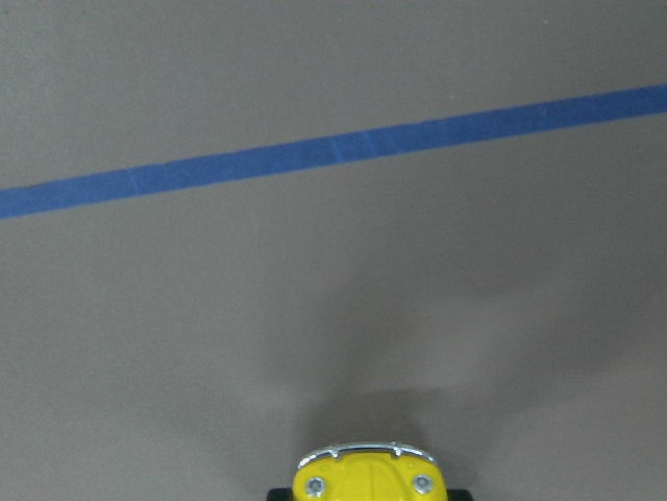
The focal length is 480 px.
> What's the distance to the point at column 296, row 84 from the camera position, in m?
0.173 m.
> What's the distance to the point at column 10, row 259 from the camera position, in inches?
6.7 in.
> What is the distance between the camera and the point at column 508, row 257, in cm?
17.1 cm.
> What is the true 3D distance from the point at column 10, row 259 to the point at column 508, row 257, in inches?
6.9 in.
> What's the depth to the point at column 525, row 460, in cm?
16.9 cm.
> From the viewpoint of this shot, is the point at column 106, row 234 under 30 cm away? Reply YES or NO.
YES.
